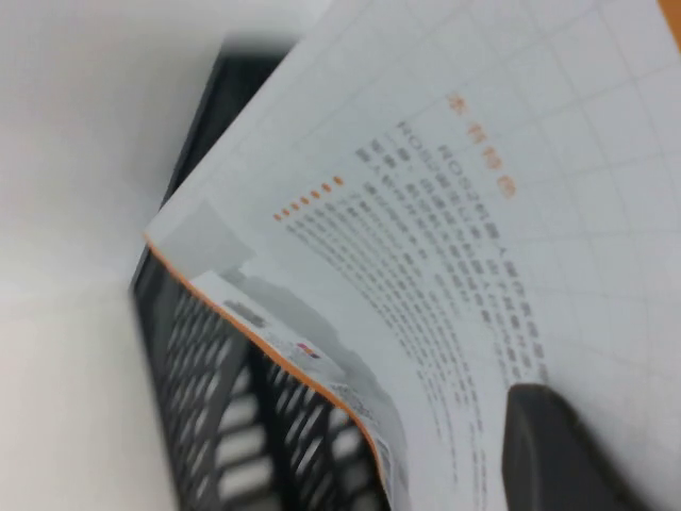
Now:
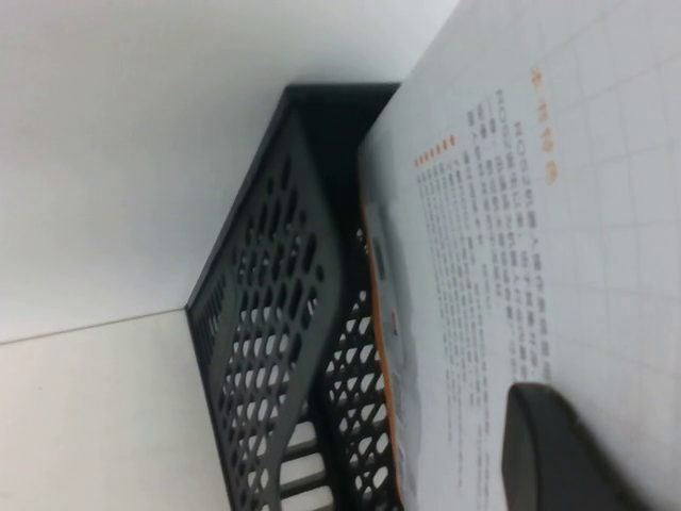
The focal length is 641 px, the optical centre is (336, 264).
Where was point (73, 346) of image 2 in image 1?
[18, 322]
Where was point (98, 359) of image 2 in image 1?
[43, 334]
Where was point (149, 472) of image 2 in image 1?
[96, 442]
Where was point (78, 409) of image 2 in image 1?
[23, 382]
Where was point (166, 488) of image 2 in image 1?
[113, 457]
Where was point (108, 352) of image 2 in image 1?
[52, 328]
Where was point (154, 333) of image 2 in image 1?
[99, 309]
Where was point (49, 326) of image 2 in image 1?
out of view
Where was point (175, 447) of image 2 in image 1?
[121, 418]
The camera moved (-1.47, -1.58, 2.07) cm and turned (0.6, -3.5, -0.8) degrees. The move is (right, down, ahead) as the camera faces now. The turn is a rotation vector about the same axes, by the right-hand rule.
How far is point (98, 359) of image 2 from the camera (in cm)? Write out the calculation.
Match in image 1: (43, 334)
Lens distortion: small
Corrected for the turn = (43, 334) rotated by (-0.6, 3.5, 0.8) degrees = (88, 335)
Shift in y = 335 - 359 = -24 px
Pixels from centre = 335 - 264 = 71 px
Depth = (focal length * move down - pixels from centre * move ahead) / shift = (641 * (-1.58) - 71 * 2.07) / (-24) = (-1012.78 - 146.97) / (-24) = -1159.75 / (-24) = 48.3 cm
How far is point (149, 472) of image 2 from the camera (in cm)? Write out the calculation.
Match in image 1: (96, 442)
Lens distortion: small
Corrected for the turn = (96, 442) rotated by (-0.6, 3.5, 0.8) degrees = (137, 442)
Shift in y = 442 - 472 = -30 px
Pixels from centre = 442 - 264 = 178 px
Depth = (focal length * move down - pixels from centre * move ahead) / shift = (641 * (-1.58) - 178 * 2.07) / (-30) = (-1012.78 - 368.46) / (-30) = -1381.24 / (-30) = 46.0 cm
